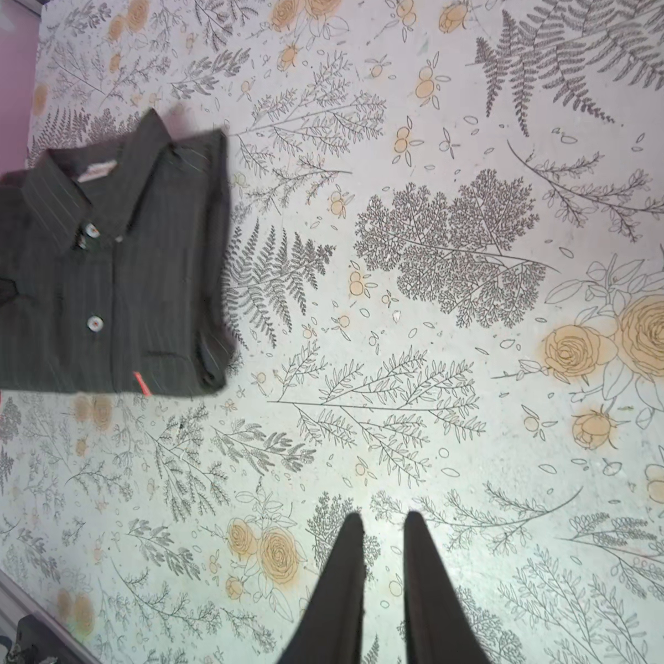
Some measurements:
Along the gripper's forward direction, how far do the fingertips have left to the collar at x=62, y=211?
(A) 170 millimeters
(B) 300 millimeters
(C) 941 millimeters
(D) 532 millimeters
B
Vertical offset of the collar at x=62, y=211 w.r.t. gripper axis, gripper frame.
up by 18 millimeters
left or right for the shirt at x=110, y=247
(A) left
(B) right
A
How far forward until the jaws are level with the shirt at x=110, y=247?
(A) 932 millimeters
(B) 510 millimeters
(C) 279 millimeters
(D) 1705 millimeters
C
Please say if the collar at x=62, y=211 is on the left or right of the tool.
(A) left
(B) right
A
